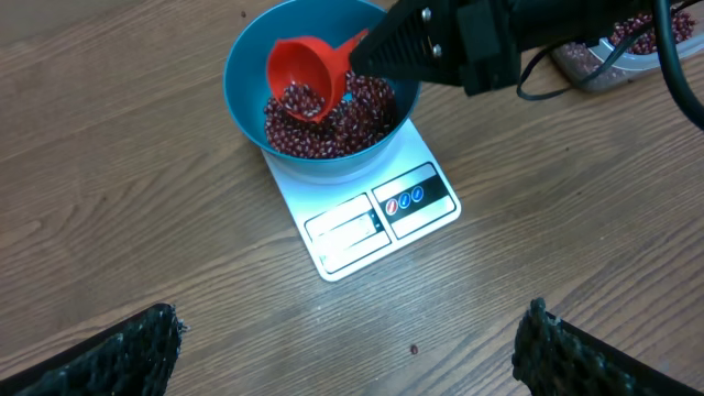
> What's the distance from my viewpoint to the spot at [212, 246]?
14.2 in.
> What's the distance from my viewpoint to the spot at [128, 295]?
13.6 in.
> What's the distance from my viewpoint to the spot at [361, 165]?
12.4 in.
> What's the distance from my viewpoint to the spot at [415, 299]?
13.3 in.
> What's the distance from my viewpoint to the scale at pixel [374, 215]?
13.7 in.
